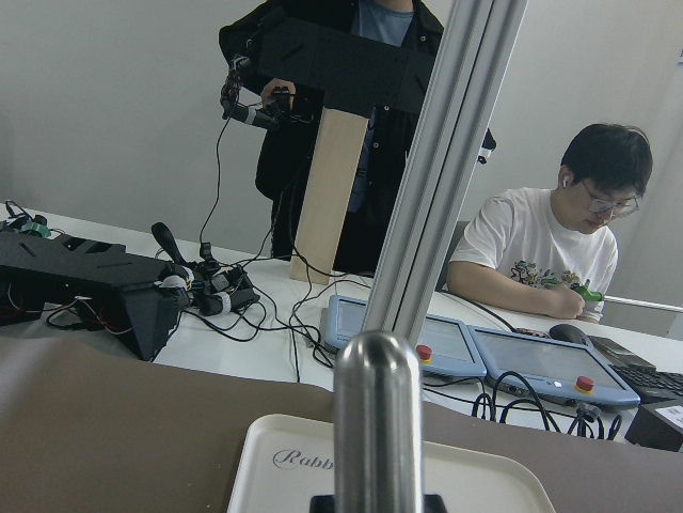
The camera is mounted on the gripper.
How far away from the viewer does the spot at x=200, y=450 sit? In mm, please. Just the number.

462

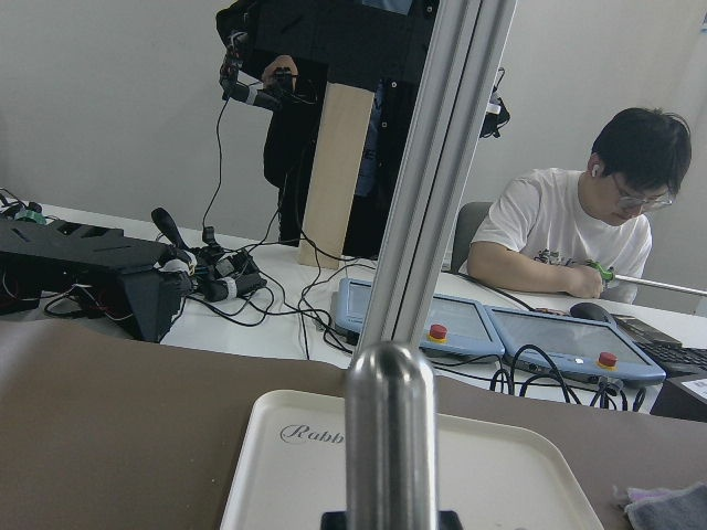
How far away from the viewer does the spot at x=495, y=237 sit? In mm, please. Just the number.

1297

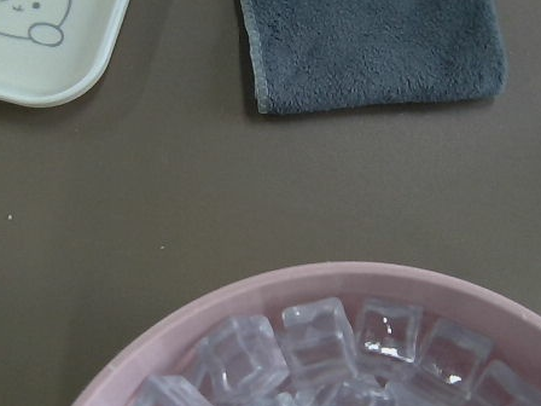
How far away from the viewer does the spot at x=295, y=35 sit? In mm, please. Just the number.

281

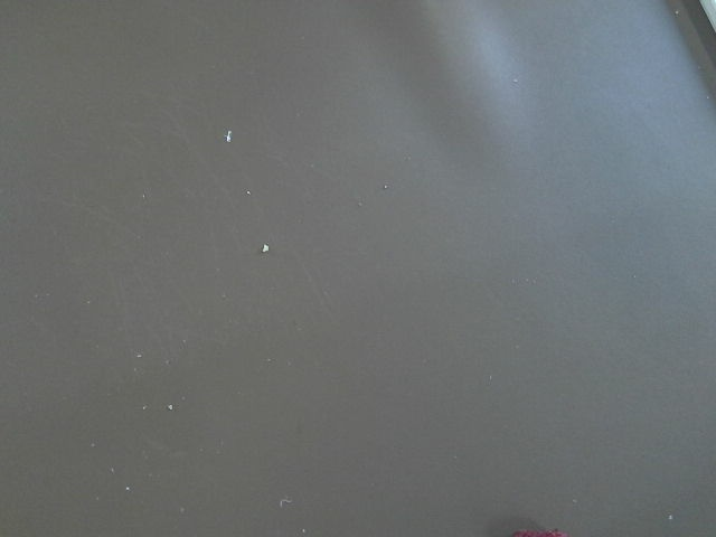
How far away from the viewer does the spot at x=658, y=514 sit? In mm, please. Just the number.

290

